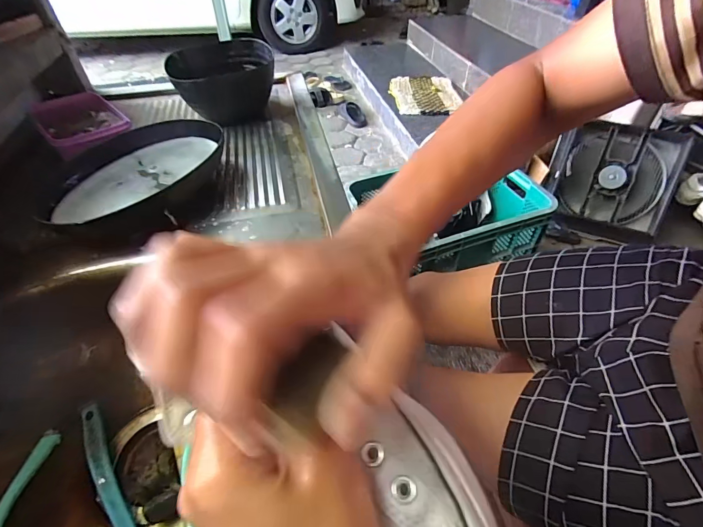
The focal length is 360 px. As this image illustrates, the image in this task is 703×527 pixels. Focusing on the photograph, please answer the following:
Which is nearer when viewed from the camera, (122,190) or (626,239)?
(122,190)

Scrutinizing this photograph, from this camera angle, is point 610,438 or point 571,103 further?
point 610,438

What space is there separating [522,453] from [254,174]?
0.450m

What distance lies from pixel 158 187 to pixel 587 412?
1.710ft

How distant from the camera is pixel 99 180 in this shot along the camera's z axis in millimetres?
436

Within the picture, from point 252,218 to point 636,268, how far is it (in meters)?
0.447

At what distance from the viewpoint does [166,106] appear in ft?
2.130

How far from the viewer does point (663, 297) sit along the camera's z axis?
1.242 ft

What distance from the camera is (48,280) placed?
36.9 cm

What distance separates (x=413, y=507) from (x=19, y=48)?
76.0cm

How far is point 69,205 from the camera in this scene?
398 millimetres

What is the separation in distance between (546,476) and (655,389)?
128 millimetres

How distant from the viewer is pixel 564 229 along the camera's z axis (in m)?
1.286

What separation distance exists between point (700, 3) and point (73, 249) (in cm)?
53.8

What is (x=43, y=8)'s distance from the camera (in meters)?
0.576

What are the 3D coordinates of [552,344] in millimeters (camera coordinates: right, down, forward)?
(247, 100, 447)

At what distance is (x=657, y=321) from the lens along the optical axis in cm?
35.8

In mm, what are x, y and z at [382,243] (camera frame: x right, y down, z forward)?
(18, -12, 211)

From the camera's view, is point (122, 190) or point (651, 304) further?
point (122, 190)

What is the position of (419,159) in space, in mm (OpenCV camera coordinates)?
(53, -81, 283)

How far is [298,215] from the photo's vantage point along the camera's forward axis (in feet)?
1.398

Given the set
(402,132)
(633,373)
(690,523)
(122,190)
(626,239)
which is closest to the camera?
(690,523)

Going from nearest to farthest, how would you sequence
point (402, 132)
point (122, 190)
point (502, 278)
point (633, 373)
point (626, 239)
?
point (633, 373) → point (122, 190) → point (502, 278) → point (626, 239) → point (402, 132)
